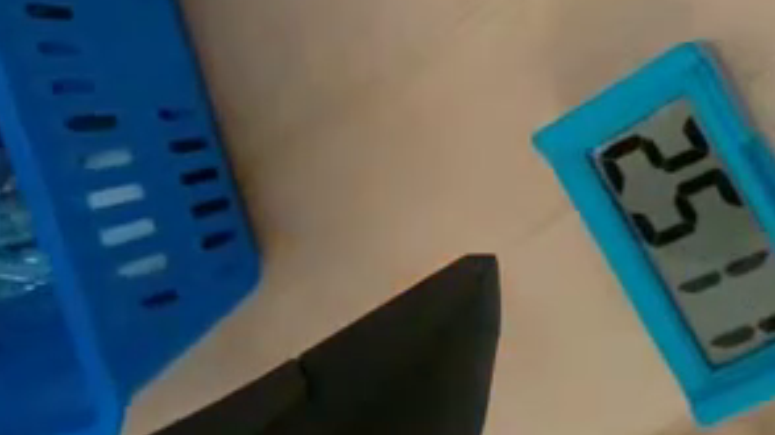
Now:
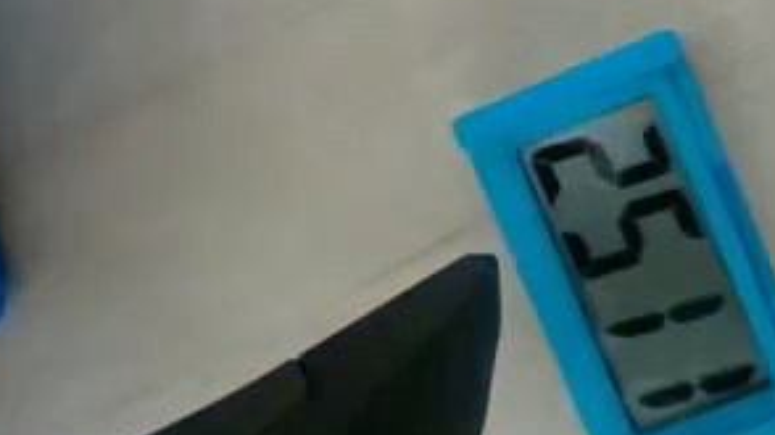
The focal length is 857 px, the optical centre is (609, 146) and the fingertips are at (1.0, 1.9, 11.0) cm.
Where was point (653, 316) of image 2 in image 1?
[712, 274]
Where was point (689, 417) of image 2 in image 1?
[753, 353]
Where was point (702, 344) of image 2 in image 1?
[755, 292]
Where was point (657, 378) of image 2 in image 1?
[723, 323]
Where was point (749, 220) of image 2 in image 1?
out of view
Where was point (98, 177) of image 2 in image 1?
[315, 170]
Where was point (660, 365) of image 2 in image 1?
[723, 312]
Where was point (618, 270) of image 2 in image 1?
[678, 239]
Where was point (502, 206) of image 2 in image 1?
[579, 198]
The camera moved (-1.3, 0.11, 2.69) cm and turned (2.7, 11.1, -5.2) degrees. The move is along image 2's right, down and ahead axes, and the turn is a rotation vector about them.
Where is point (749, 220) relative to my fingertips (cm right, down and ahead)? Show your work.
In image 1: out of view, so can't triangulate
Estimated depth ≈ 12.7 cm
Right of the camera = (x − centre x) × depth / focal length = (749 − 609) × 12.7 / 857 = 2.1 cm
Down from the camera = (y − centre y) × depth / focal length = (220 − 146) × 12.7 / 857 = 1.1 cm
Offset = (right, down, depth) − fingertips = (2.1, 1.1, 12.7) − (1.0, 1.9, 11.0) = (1.1, -0.8, 1.7) cm
Between the fingers? no
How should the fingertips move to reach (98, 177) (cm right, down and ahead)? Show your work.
In image 1: (315, 170)
Lens distortion: small, but there's too little parallax to triangulate reliably
Estimated depth ≈ 14.7 cm
Right of the camera = (x − centre x) × depth / focal length = (98 − 609) × 14.7 / 857 = -8.8 cm
Down from the camera = (y − centre y) × depth / focal length = (177 − 146) × 14.7 / 857 = 0.5 cm
Offset = (right, down, depth) − fingertips = (-8.8, 0.5, 14.7) − (1.0, 1.9, 11.0) = (-9.8, -1.4, 3.7) cm
Between the fingers? no
